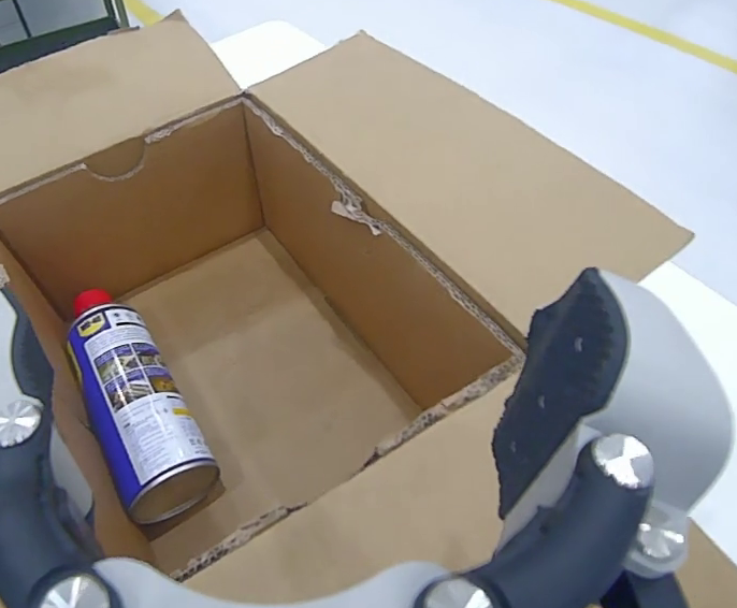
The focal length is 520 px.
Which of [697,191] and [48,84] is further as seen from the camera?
[697,191]

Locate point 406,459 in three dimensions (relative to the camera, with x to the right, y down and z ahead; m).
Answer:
(0.015, 0.068, 0.234)

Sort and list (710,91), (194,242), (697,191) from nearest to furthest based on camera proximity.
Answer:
(194,242) → (697,191) → (710,91)

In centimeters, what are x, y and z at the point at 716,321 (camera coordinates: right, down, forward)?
(29.7, 1.5, 47.6)

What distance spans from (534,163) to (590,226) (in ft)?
0.19

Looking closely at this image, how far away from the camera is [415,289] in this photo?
323 mm

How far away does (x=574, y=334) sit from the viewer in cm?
9.8

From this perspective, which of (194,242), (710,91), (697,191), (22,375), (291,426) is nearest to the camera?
(22,375)

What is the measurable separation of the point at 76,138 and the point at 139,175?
0.180 feet

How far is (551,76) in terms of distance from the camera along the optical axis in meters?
1.90

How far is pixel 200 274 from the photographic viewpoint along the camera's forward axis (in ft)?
1.59

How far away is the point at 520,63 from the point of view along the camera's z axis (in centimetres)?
195.7

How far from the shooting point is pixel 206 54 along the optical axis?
0.42 meters

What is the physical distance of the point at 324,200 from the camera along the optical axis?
1.211 feet

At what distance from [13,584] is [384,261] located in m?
0.29

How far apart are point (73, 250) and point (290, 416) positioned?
22.9 cm

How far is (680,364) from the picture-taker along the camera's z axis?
0.09m

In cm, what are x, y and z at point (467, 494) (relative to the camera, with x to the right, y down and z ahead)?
(4.0, 8.0, 22.5)

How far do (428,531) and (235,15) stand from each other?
252.8cm

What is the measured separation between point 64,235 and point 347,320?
248 mm

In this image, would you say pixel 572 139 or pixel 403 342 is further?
pixel 572 139

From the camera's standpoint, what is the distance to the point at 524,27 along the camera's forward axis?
83.87 inches

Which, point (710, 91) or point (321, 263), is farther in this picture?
point (710, 91)
